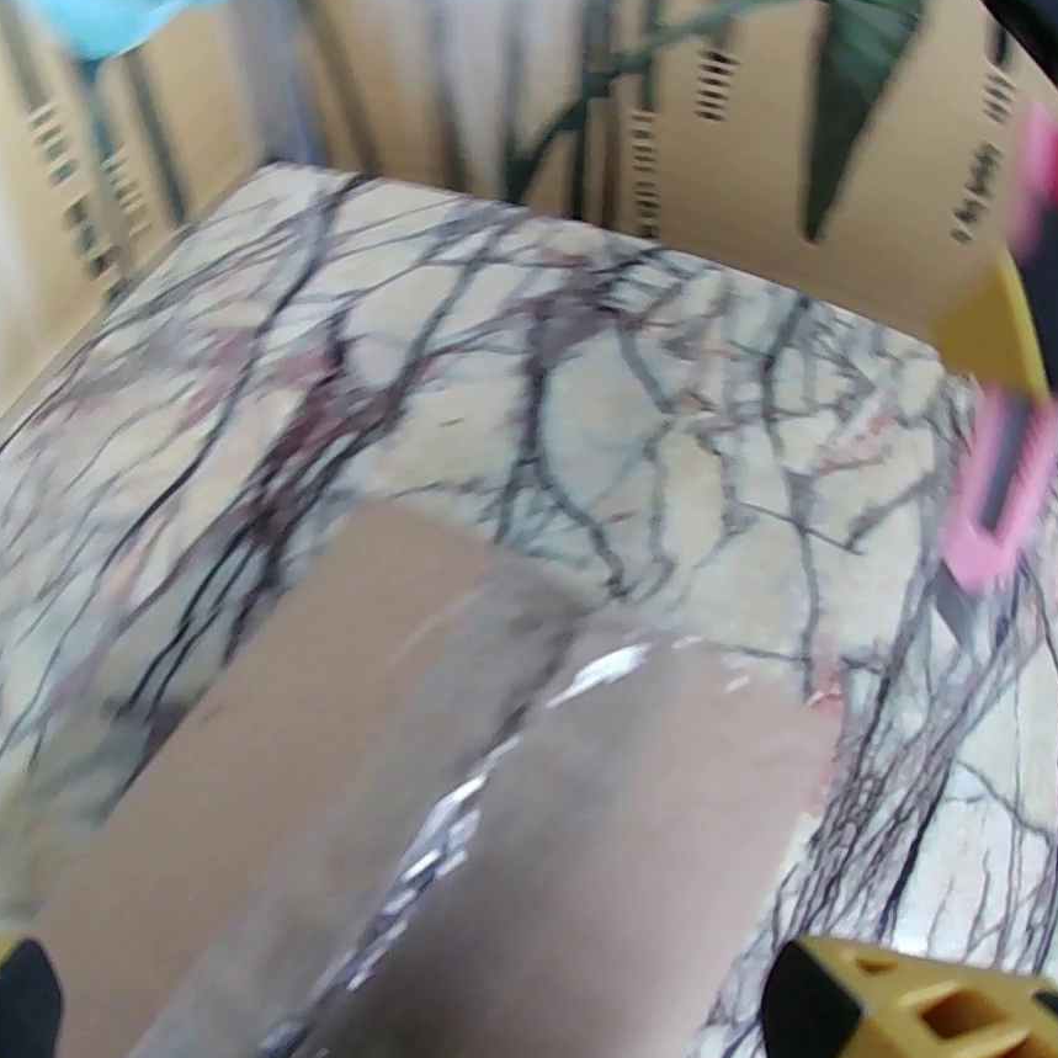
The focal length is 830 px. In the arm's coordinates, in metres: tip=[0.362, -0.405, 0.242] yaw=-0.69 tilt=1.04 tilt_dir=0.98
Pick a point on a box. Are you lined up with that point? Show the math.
Box: at (420, 905)
Going straight down, the gripper lands at: (421, 996)
Gap right in the image ≈ 0.000 m
Gap up in the image ≈ 0.018 m
Image right, in the arm's axes = (cos(yaw), sin(yaw)) = (cos(-0.69), sin(-0.69)) = (0.771, -0.637)
Image up, in the arm's axes = (-sin(yaw), cos(yaw)) = (0.637, 0.771)
Move = gap right × image right + gap up × image up = 0.000 × (0.771, -0.637) + 0.018 × (0.637, 0.771) = (0.011, 0.014) m
Goal = tip + move = (0.362, -0.405) + (0.011, 0.014) = (0.373, -0.391) m
Length of the move = √(0.011² + 0.014²) = 0.018 m
Lined up (within 0.02 m)? 0.018 < 0.02, so yes
